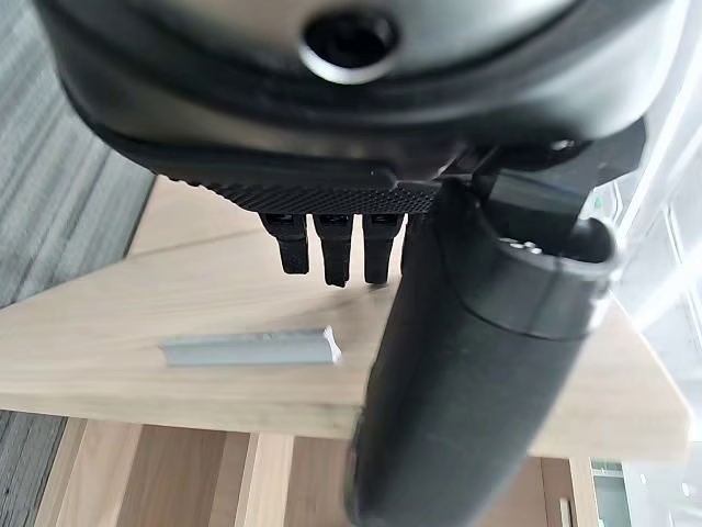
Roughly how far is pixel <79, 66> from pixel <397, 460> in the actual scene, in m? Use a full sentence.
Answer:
The segment joining pixel <79, 66> and pixel <397, 460> has a length of 0.087 meters.
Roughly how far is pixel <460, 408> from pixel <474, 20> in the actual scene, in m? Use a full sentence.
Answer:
The segment joining pixel <460, 408> and pixel <474, 20> has a length of 0.059 meters.
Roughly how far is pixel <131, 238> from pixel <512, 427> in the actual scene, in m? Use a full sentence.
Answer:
The segment joining pixel <131, 238> and pixel <512, 427> has a length of 0.726 meters.
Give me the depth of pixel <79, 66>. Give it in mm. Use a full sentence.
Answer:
Along the camera's viewing axis, pixel <79, 66> is 45 millimeters out.
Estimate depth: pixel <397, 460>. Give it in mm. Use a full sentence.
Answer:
Relative to the camera, pixel <397, 460> sits at a depth of 72 millimeters.
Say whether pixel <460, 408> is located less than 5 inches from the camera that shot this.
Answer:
yes
